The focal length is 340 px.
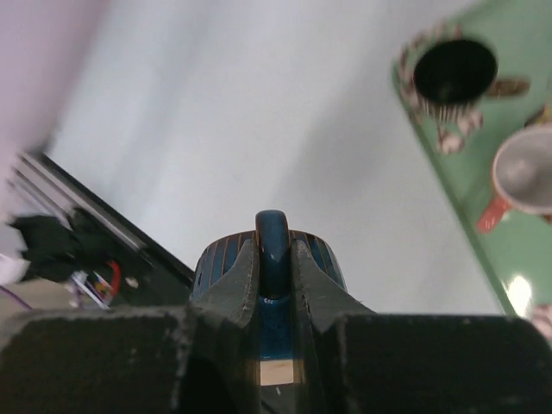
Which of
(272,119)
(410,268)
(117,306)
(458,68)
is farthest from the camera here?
(117,306)

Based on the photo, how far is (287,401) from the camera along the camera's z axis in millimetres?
424

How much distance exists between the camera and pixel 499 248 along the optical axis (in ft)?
1.13

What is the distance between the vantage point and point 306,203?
435 mm

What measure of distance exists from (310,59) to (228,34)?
0.466 feet

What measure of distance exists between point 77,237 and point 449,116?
20.82 inches

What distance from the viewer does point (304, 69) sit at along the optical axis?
44.8 centimetres

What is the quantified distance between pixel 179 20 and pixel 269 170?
303 millimetres

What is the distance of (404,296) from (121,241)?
0.44 meters

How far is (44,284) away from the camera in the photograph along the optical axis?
62.4cm

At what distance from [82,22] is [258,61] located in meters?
0.41

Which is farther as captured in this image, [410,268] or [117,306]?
[117,306]

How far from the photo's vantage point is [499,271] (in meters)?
0.34

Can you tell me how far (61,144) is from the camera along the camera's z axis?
0.64m

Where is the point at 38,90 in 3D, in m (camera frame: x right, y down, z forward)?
(-0.463, -0.227, 0.640)

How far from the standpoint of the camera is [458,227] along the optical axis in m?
0.36

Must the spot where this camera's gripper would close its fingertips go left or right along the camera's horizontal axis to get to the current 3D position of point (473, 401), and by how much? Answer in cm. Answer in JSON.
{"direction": "right", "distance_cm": 1.8}

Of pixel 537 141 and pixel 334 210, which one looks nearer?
pixel 537 141

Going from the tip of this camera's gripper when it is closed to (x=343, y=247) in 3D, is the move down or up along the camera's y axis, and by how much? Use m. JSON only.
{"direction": "down", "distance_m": 0.030}

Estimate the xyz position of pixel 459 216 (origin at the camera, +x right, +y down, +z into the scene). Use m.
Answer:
(0.193, 0.008, 0.361)

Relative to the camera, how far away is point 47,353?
1.26 inches

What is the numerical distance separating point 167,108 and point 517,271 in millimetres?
517

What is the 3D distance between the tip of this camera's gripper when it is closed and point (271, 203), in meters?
0.31

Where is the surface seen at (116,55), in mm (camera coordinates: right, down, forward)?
(-289, -272, 592)

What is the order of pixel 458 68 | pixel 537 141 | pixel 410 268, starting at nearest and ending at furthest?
pixel 537 141 → pixel 458 68 → pixel 410 268

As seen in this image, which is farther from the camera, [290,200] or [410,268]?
[290,200]

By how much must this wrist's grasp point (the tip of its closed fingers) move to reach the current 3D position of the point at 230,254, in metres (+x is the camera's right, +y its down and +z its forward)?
(-0.022, 0.005, 0.011)
